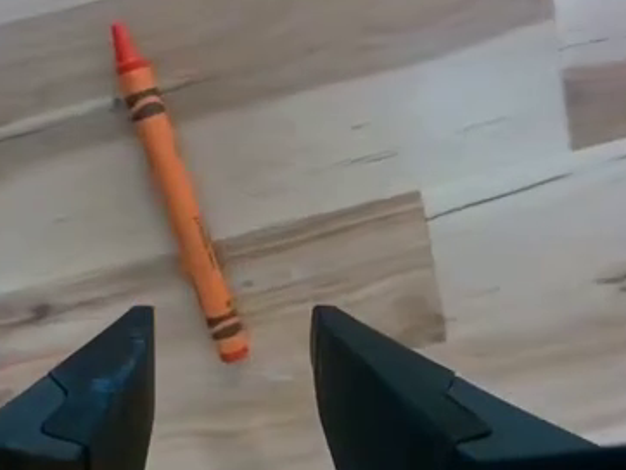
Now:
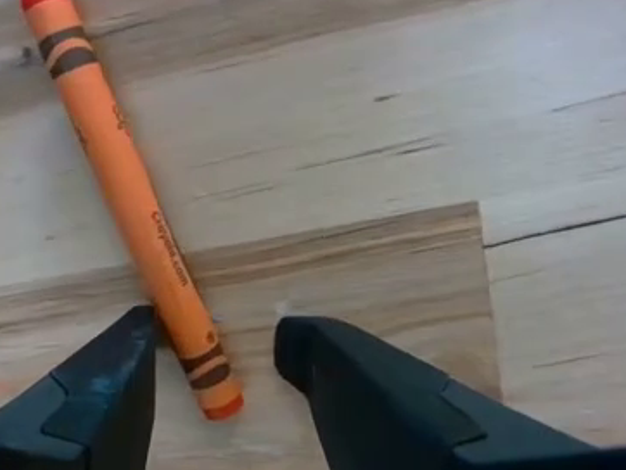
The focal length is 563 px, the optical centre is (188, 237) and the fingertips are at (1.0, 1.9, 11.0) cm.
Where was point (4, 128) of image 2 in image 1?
[93, 156]
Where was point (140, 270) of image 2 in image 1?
[185, 257]
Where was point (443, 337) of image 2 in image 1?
[400, 284]
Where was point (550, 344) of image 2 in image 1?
[472, 281]
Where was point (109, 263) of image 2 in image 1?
[165, 252]
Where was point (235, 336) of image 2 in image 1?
[250, 298]
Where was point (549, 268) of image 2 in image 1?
[467, 230]
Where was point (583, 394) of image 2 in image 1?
[498, 313]
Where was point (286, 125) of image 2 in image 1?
[291, 148]
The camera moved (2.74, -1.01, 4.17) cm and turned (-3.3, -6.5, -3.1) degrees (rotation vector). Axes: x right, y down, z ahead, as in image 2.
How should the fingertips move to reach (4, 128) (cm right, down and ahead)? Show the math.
Same point in image 1: (93, 156)
Lens distortion: small
Corrected for the turn = (93, 156) rotated by (3.3, 6.5, 3.1) degrees = (162, 120)
Parallax in x = 162 - 4 = 158 px
Pixels from centre = 162 - 188 = -26 px
Depth = (focal length * move right - pixels from centre * move ahead) / parallax = (563 * 2.74 - (-26) * 4.17) / 158 = (1542.62 - (-108.42)) / 158 = 1651.04 / 158 = 10.4 cm
Right of the camera = (x - centre x) * depth / focal length = (4 - 188) * 10.4 / 563 = -3.4 cm
Down from the camera = (y - centre y) * depth / focal length = (128 - 237) * 10.4 / 563 = -2.0 cm
Offset = (right, down, depth) - fingertips = (-3.4, -2.0, 10.4) - (1.0, 1.9, 11.0) = (-4.4, -3.9, -0.6) cm
Would the fingertips close on that exact spot? no
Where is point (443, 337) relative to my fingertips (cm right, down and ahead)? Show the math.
Same point in image 1: (400, 284)
Lens distortion: small
Corrected for the turn = (400, 284) rotated by (3.3, 6.5, 3.1) degrees = (473, 267)
Parallax in y = 267 - 337 = -70 px
Pixels from centre = 267 - 237 = 30 px
Depth = (focal length * move down - pixels from centre * move ahead) / parallax = (563 * (-1.01) - 30 * 4.17) / (-70) = (-568.63 - 125.1) / (-70) = -693.73 / (-70) = 9.9 cm
Right of the camera = (x - centre x) * depth / focal length = (443 - 188) * 9.9 / 563 = 4.5 cm
Down from the camera = (y - centre y) * depth / focal length = (337 - 237) * 9.9 / 563 = 1.8 cm
Offset = (right, down, depth) - fingertips = (4.5, 1.8, 9.9) - (1.0, 1.9, 11.0) = (3.5, -0.1, -1.1) cm
Would the fingertips close on that exact spot? maybe
